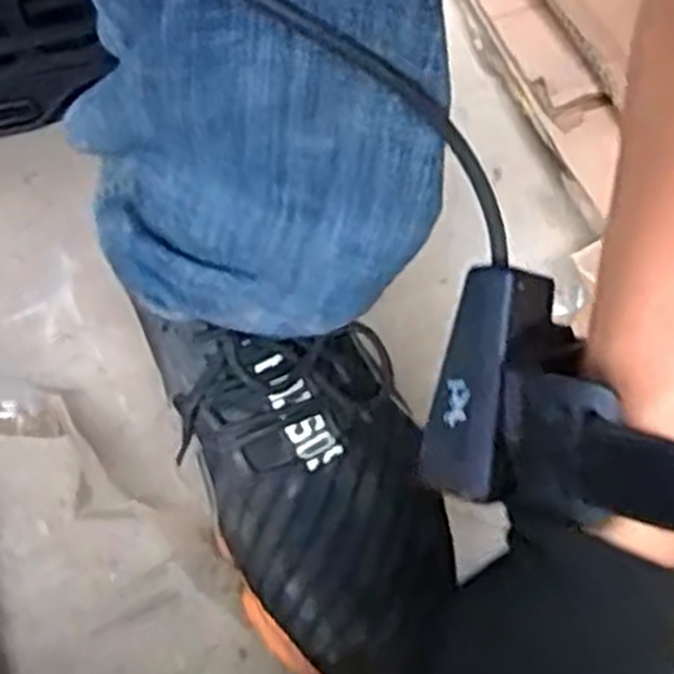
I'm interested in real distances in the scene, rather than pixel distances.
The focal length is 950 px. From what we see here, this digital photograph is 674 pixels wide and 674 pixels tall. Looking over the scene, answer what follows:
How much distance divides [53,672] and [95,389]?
0.453ft

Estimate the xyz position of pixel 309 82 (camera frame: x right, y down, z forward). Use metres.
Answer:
(-0.007, -0.067, 0.253)

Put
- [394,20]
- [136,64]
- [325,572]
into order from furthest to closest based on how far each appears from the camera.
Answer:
[325,572], [136,64], [394,20]

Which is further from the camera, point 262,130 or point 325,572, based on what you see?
point 325,572

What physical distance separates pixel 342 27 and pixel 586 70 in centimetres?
35.9

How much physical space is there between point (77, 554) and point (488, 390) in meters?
0.253

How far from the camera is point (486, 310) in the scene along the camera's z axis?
275mm

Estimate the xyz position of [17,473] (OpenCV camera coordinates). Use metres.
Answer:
(-0.155, 0.067, 0.466)

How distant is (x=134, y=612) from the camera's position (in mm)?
432

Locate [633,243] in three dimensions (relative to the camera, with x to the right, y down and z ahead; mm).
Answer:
(73, -23, 233)

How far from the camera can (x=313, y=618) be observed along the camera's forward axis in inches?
14.88

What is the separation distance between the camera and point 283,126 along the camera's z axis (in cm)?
27.0

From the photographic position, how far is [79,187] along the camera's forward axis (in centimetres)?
55.9

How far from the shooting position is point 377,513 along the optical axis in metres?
0.385

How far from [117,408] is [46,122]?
19.9 cm

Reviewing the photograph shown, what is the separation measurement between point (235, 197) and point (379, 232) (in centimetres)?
5.0

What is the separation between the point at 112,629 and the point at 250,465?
11.0 cm

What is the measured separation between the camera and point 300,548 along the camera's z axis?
386 mm

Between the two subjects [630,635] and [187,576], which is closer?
[630,635]

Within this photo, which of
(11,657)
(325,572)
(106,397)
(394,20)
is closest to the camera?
(394,20)

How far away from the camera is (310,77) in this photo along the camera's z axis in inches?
9.87

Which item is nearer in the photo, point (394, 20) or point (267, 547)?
point (394, 20)

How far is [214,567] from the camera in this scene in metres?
0.433
